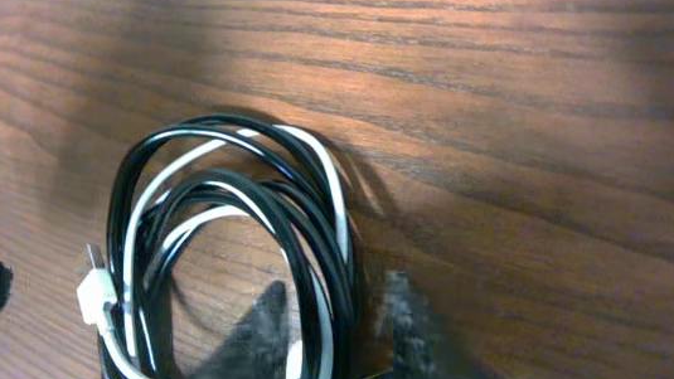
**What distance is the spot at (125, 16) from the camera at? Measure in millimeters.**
197 millimetres.

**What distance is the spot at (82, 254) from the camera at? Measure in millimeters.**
177 millimetres.

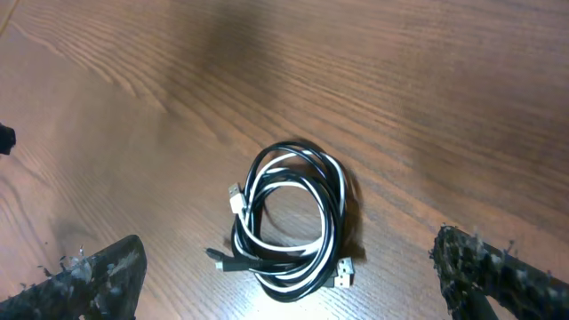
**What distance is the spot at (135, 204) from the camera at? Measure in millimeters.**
344 millimetres.

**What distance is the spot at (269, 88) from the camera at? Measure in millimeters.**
297 millimetres.

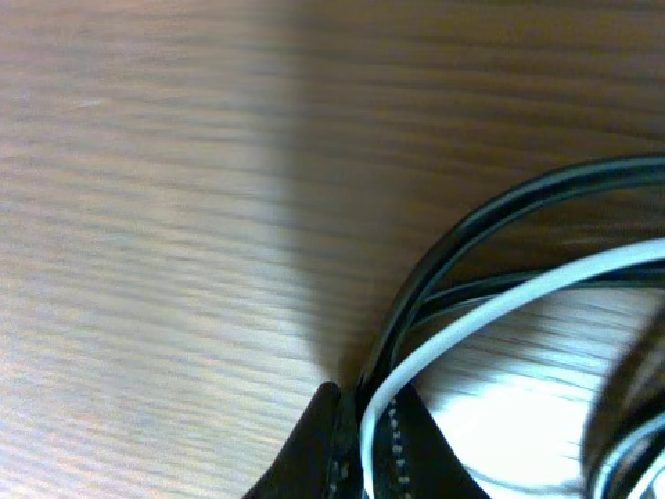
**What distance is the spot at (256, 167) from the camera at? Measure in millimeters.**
83 millimetres.

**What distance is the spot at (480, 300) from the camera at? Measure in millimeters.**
79 millimetres.

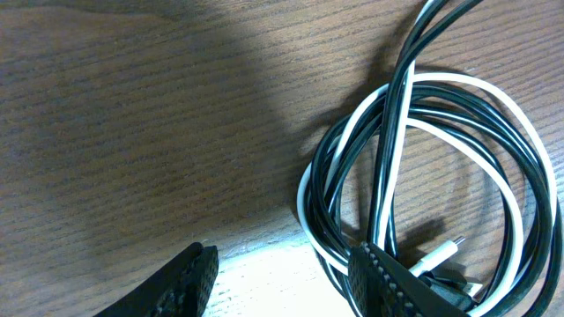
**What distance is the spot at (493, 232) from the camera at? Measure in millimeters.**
149 millimetres.

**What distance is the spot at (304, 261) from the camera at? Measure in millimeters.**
125 millimetres.

